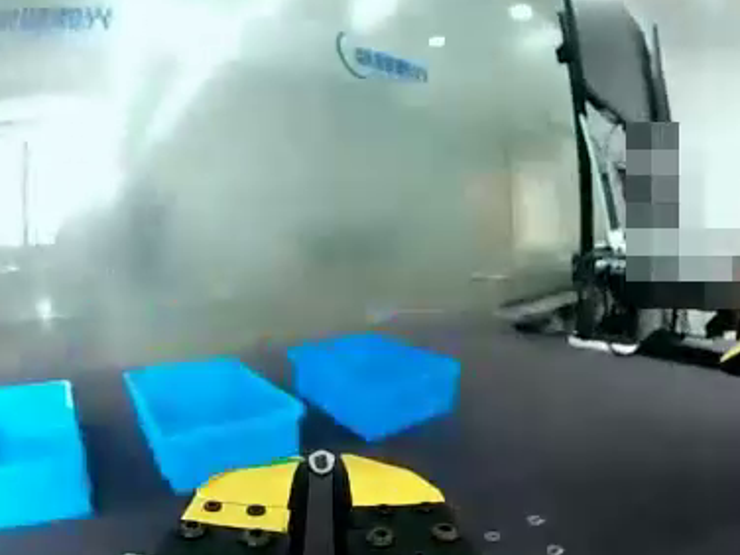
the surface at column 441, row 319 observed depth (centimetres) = 82.7
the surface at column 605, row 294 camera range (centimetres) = 65.8
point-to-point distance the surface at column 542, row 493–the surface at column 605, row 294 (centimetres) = 51.1
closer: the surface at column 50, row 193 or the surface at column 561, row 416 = surface at column 561, row 416
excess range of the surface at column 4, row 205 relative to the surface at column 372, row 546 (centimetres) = 32.8
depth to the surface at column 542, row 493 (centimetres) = 25.7
